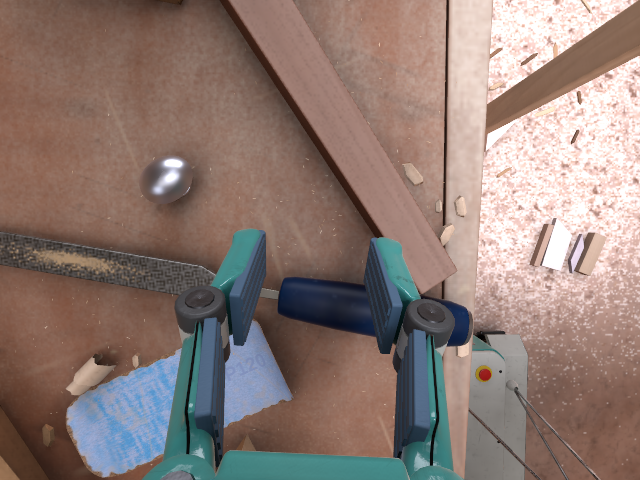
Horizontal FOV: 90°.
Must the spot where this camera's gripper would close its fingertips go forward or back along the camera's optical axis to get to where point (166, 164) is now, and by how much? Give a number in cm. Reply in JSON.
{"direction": "forward", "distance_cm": 4.8}

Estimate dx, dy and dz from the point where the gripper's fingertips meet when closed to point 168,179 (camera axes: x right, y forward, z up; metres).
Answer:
(-0.085, 0.048, 0.049)

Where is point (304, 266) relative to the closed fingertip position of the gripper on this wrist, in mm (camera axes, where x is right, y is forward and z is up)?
(-9, 76, -3)

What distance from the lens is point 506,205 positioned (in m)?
1.103

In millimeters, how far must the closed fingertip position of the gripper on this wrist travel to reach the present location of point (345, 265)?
79

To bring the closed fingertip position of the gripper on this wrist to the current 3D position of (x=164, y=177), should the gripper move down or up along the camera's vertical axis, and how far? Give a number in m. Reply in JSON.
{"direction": "up", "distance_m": 0.050}

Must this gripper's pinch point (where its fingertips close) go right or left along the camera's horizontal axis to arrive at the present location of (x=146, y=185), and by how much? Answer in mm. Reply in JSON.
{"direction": "left", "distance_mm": 98}

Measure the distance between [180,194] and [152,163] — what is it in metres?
0.023

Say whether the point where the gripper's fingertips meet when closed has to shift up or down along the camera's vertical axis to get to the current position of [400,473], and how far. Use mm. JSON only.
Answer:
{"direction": "down", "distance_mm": 25}

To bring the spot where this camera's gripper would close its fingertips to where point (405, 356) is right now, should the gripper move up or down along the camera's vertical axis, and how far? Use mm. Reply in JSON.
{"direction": "down", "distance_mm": 21}

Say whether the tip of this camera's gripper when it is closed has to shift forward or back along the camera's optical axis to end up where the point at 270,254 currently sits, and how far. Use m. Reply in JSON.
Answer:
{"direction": "forward", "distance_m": 0.075}

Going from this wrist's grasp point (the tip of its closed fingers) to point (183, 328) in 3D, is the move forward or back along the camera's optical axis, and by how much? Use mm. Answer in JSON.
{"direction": "back", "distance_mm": 40}

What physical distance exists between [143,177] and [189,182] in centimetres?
2.5

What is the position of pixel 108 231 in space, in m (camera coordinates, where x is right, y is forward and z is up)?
(-0.137, 0.208, 0.005)

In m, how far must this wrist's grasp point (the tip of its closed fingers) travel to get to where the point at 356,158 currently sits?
0.079

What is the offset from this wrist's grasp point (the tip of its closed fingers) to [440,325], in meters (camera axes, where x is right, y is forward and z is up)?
(0.038, -0.039, -0.011)

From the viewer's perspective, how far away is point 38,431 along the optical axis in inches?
8.37

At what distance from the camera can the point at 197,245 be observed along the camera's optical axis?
21.0 centimetres

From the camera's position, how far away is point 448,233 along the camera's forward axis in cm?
21.0

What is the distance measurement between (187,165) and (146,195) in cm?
2.9
